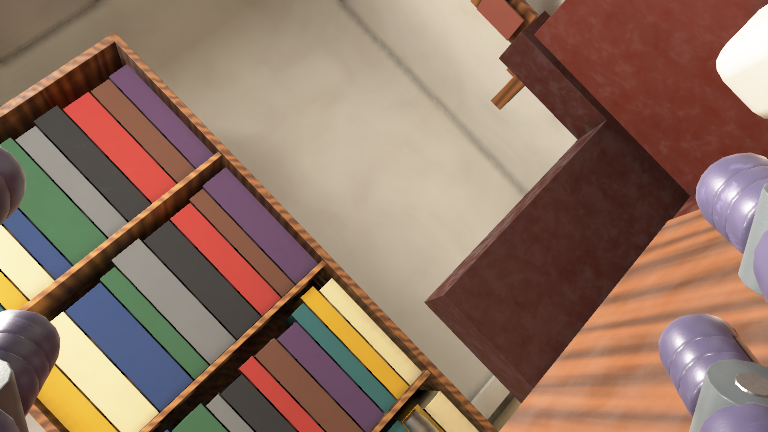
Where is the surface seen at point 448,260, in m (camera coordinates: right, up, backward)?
(0.314, -0.217, -3.008)

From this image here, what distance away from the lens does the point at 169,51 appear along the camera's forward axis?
115.34 inches

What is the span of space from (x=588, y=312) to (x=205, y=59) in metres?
2.172

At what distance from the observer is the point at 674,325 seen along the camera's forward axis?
0.530ft

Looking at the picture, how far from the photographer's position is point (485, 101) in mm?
2919

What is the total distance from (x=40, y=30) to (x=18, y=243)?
4.362 ft

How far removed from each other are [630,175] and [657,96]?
0.311 metres

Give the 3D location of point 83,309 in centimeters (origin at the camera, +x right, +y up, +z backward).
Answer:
(-91.6, -28.5, -188.5)

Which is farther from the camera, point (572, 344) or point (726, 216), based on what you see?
point (572, 344)

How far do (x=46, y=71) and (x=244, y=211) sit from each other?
1.399 m

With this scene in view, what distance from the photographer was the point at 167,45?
293.5 centimetres

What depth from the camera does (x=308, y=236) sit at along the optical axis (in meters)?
2.081

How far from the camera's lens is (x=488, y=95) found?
113.04 inches

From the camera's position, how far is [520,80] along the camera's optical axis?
196.0 centimetres

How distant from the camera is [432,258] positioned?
2.991 metres

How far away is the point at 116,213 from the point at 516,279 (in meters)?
1.268

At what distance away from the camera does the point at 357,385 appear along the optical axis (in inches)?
80.87

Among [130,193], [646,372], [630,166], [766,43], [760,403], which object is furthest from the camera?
[130,193]

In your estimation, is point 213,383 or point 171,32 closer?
point 213,383

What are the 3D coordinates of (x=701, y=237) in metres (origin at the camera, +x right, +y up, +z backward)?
(0.287, -0.019, -0.559)

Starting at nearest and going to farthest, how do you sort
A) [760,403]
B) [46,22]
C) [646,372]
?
[760,403] → [646,372] → [46,22]

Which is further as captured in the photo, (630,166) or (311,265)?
(311,265)

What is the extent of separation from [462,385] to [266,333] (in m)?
1.037
